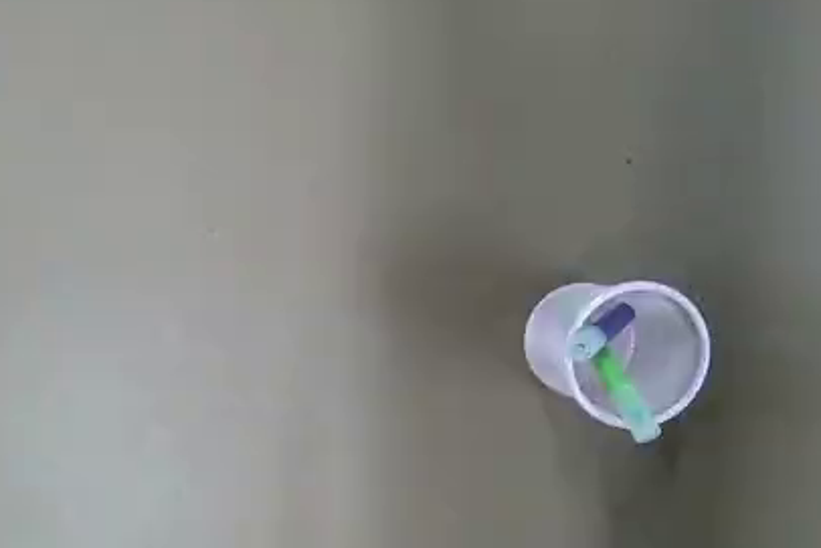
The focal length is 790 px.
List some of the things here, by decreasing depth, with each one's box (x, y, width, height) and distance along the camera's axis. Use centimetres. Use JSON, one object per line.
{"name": "white mesh pen holder", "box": [524, 281, 188, 148], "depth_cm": 50.9}
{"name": "purple marker", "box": [570, 301, 65, 61], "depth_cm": 49.1}
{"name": "green marker", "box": [590, 346, 71, 97], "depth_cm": 46.8}

